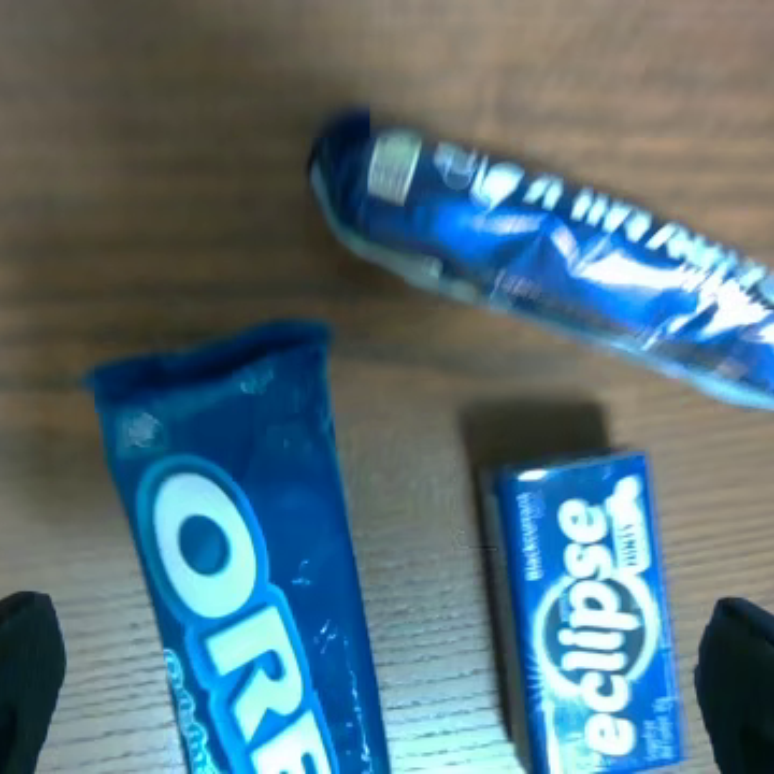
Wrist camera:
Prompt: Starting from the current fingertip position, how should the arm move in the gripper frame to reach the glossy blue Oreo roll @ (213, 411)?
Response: The move is 3.2 centimeters left, 0.5 centimeters up and 5.5 centimeters forward.

